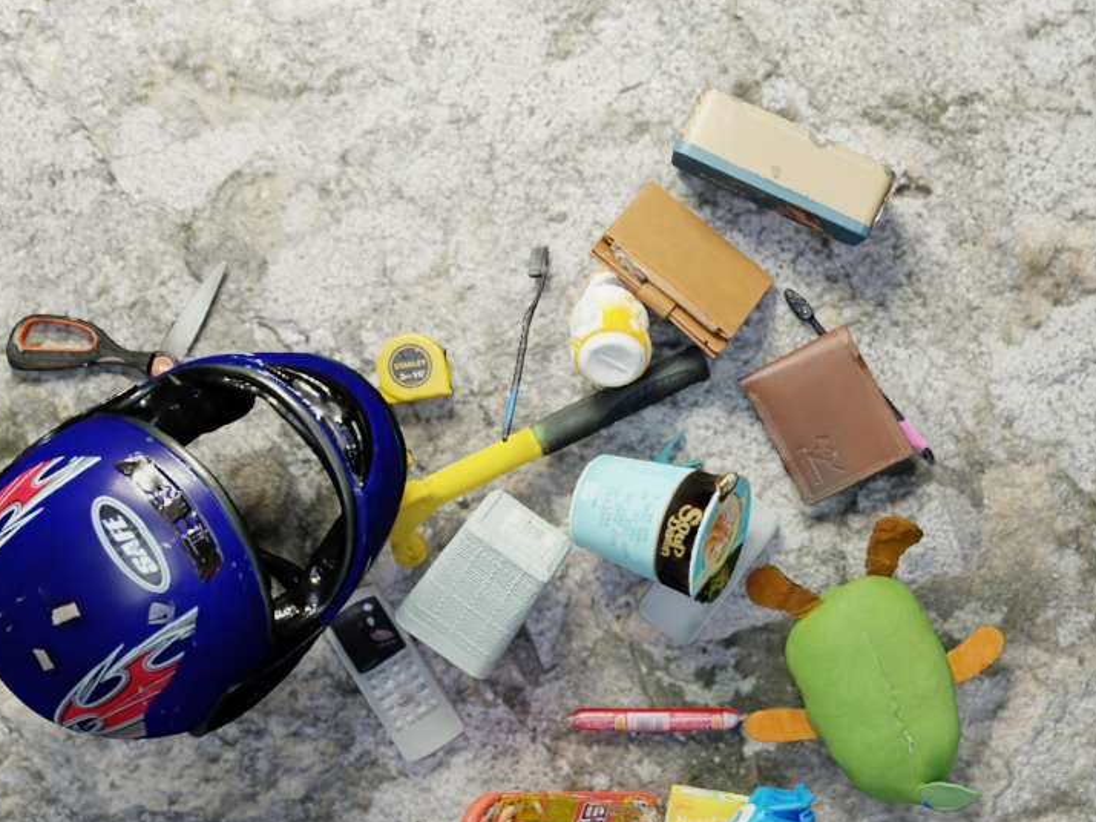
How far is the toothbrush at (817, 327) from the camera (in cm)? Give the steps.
Edge pixels: (784, 288), (933, 462)
True span across the view ≈ 19.0 cm
Span in the image = √((933 - 784)² + (462 - 288)²) = 229 px
Focal length ≈ 1410 px
Depth = focal length · true span / span in the image = 1410 · 19.0 / 229 = 117.0 cm
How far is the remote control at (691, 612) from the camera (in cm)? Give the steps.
Edge pixels: (761, 503), (658, 630)
True span across the view ≈ 13.6 cm
Span in the image = √((761 - 658)² + (630 - 503)²) = 164 px
Depth = focal length · true span / span in the image = 1410 · 13.6 / 164 = 116.9 cm
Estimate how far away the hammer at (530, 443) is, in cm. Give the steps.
Edge pixels: (390, 544), (695, 347)
True span across the view ≈ 29.2 cm
Span in the image = √((695 - 390)² + (544 - 347)²) = 363 px
Depth = focal length · true span / span in the image = 1410 · 29.2 / 363 = 113.4 cm
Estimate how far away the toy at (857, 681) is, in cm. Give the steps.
Edge pixels: (885, 517), (883, 801)
True span across the view ≈ 23.2 cm
Span in the image = √((885 - 883)² + (801 - 517)²) = 284 px
Depth = focal length · true span / span in the image = 1410 · 23.2 / 284 = 115.2 cm
